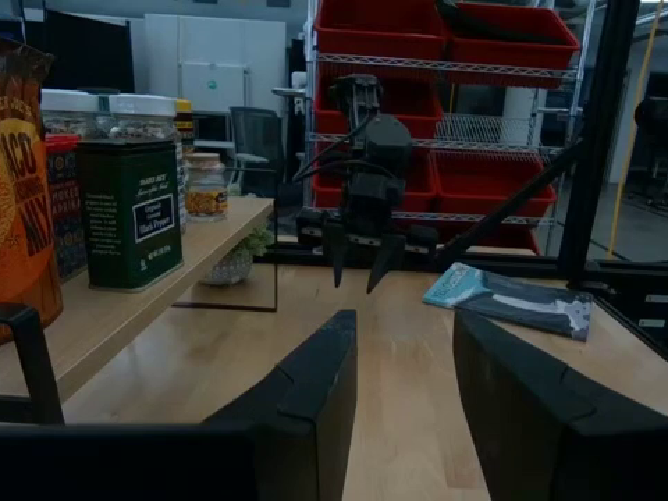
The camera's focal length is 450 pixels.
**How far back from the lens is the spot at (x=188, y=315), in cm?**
55.9 cm

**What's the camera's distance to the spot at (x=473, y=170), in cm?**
219.8 cm

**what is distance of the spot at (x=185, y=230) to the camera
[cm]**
38.4 cm

